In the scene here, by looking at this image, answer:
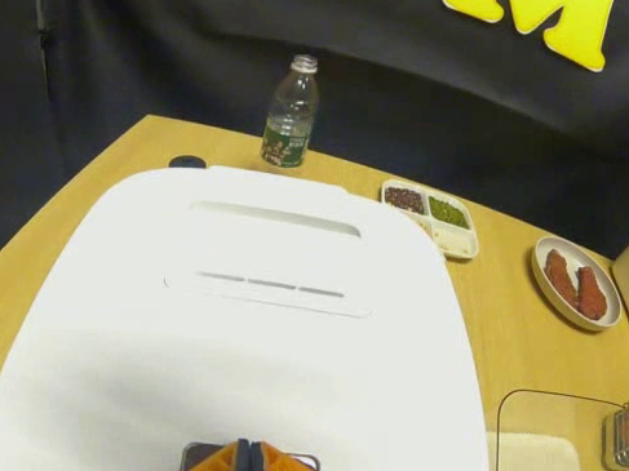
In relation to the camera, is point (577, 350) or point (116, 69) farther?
point (116, 69)

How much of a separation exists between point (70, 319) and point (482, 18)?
73.9cm

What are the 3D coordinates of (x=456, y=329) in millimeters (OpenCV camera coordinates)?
(78, 55, 208)

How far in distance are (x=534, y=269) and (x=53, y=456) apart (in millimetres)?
595

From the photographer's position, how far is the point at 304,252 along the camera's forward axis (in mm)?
233

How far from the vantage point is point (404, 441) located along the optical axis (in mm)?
150

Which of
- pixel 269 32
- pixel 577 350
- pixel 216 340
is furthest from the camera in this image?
pixel 269 32

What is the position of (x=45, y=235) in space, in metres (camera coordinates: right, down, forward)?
(-0.297, -0.008, 0.390)

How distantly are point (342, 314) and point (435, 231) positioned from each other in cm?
37.2

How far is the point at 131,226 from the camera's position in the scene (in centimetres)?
21.5

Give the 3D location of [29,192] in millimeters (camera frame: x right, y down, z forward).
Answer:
(-583, -121, 706)

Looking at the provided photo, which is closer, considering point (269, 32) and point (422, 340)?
point (422, 340)

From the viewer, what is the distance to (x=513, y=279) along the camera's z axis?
522mm

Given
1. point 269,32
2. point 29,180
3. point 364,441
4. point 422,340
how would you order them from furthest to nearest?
point 29,180, point 269,32, point 422,340, point 364,441

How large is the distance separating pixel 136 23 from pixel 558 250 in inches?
32.63

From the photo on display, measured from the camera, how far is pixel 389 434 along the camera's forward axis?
15.2 centimetres

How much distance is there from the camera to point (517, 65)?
612 mm

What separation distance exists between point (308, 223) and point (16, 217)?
75.2 centimetres

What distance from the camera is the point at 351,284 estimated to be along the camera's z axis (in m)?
0.22

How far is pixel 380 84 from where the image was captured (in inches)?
25.92

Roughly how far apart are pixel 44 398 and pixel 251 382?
0.288 feet

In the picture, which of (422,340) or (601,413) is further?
(601,413)

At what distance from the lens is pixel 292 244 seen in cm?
23.7
